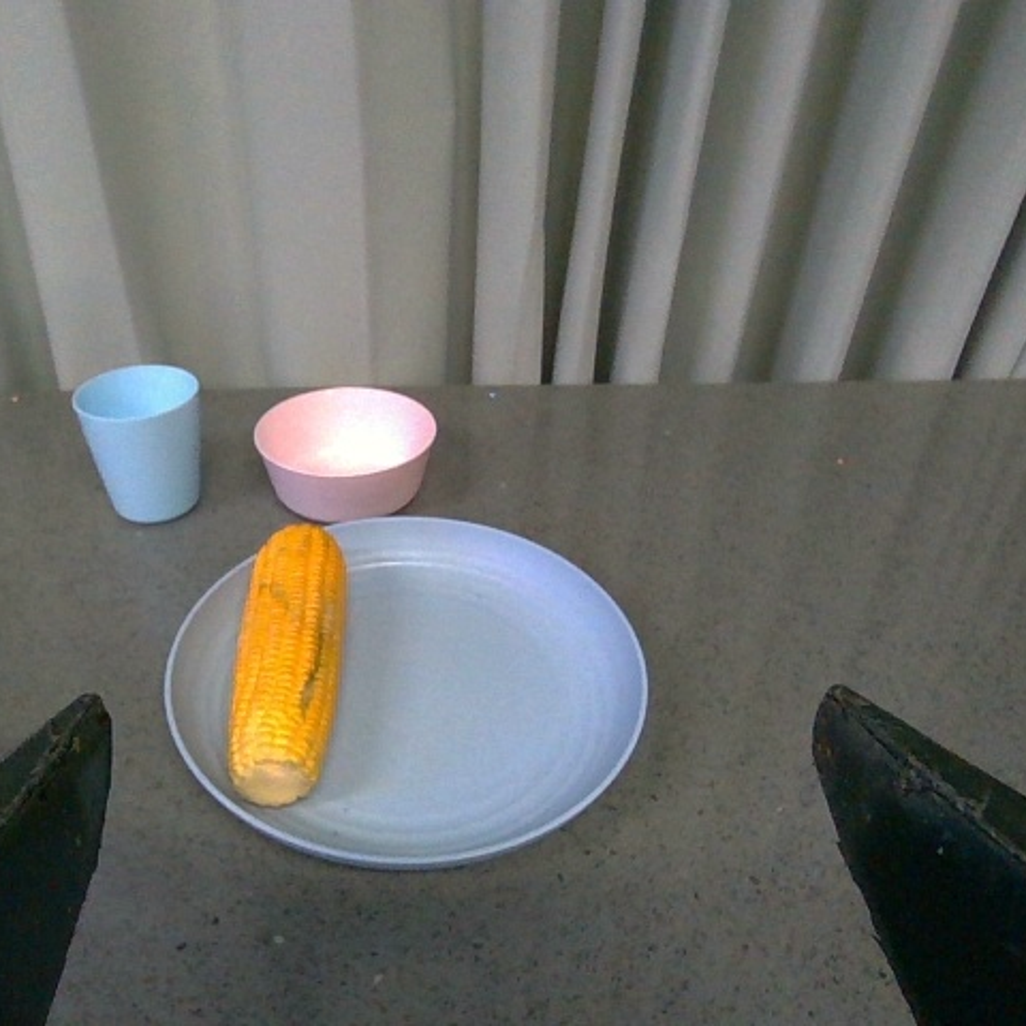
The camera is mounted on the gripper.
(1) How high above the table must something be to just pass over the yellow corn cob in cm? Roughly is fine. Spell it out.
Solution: five centimetres
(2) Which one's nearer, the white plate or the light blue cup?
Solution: the white plate
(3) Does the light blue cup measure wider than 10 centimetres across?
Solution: no
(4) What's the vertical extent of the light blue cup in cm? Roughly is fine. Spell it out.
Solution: eight centimetres
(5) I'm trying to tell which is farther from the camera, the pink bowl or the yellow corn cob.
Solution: the pink bowl
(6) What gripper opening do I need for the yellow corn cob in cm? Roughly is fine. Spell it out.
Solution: five centimetres
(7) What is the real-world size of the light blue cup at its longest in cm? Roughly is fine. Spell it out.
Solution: ten centimetres
